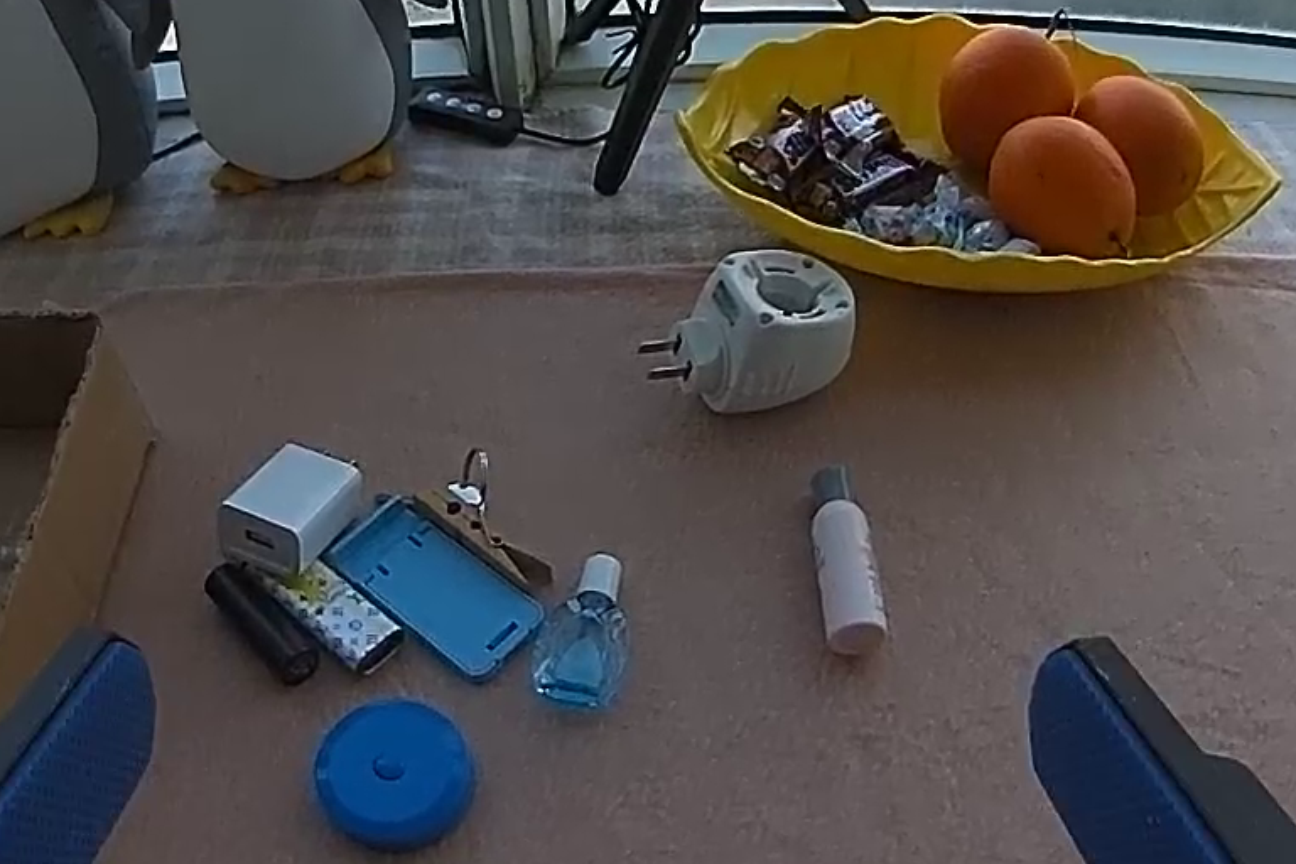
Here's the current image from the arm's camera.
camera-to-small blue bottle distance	331 mm.
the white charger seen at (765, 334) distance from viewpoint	378 mm.
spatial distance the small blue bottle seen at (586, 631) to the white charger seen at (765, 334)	126 mm.
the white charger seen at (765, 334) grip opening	76 mm.
